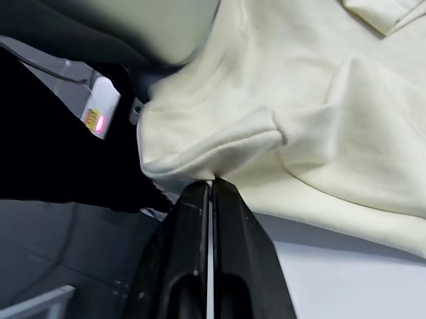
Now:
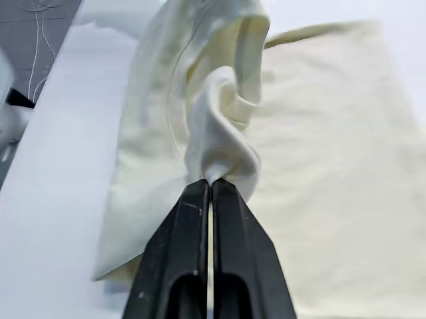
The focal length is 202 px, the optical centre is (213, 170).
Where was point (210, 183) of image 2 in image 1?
on the gripper
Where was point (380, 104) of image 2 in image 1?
out of view
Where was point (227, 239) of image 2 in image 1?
on the gripper
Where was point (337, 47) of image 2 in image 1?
out of view
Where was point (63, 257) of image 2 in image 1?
[347, 216]
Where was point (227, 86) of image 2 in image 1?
moved
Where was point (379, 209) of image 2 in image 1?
out of view
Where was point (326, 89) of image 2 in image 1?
out of view
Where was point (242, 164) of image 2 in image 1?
moved
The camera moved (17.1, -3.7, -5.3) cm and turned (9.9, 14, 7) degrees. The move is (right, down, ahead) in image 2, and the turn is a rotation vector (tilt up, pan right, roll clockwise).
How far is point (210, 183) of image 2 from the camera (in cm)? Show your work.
Same point in image 1: it moves with the camera, so can't triangulate
Estimated depth ≈ 8.7 cm
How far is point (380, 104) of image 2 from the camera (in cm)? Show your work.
Same point in image 1: out of view, so can't triangulate
Estimated depth ≈ 20.3 cm
